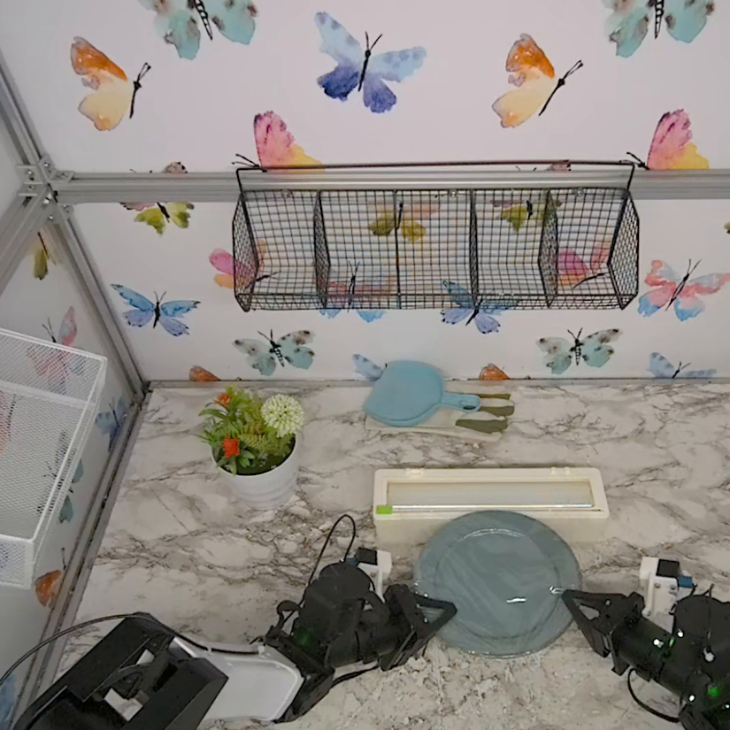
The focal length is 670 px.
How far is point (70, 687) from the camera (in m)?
0.47
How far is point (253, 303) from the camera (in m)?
0.97
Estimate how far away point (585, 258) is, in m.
1.03
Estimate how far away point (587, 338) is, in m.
1.20
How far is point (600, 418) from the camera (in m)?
1.19
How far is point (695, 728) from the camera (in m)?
0.68
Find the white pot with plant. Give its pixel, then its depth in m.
(253, 444), 0.949 m
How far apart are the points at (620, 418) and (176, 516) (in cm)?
76.8
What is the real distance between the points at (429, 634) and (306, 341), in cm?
62.7
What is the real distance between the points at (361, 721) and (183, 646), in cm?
40.3
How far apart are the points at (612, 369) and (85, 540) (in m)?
0.97
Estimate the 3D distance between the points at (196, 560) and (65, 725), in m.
0.55
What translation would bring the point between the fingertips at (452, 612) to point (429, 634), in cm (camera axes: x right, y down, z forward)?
-3.1, 0.9, -7.0
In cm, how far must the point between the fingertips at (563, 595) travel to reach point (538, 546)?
8.2
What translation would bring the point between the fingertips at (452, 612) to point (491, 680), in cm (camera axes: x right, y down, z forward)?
5.3, 9.5, 1.9
